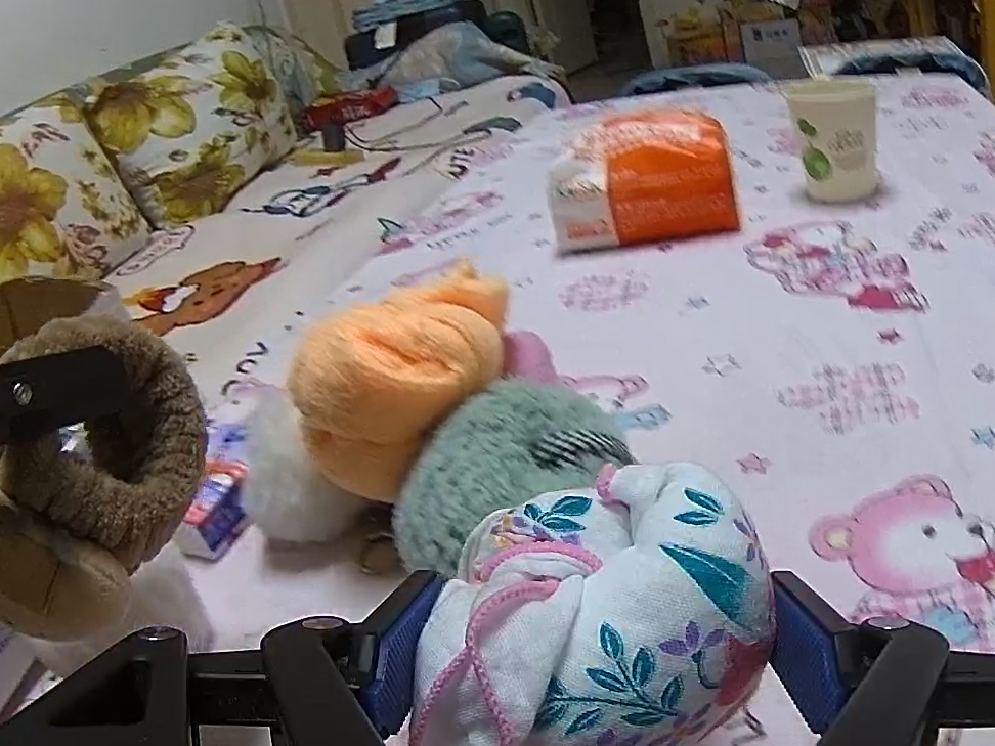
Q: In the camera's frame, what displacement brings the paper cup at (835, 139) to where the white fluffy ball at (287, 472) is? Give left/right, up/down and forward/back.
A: Left 9.9 in, then down 7.3 in, then back 7.4 in
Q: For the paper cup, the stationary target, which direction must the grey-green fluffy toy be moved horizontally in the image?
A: Right
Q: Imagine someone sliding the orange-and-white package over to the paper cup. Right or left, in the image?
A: Right
